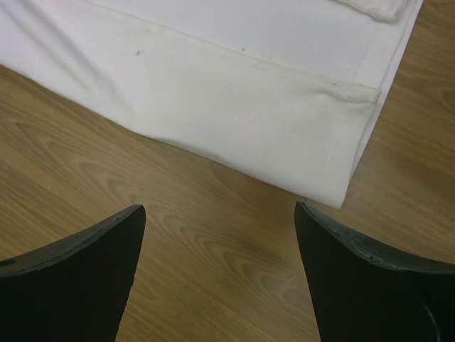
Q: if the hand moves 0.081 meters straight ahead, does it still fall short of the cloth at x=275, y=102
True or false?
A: True
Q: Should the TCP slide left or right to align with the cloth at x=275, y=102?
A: Right
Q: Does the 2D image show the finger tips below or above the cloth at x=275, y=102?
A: Below
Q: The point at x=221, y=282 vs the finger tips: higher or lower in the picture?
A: Lower
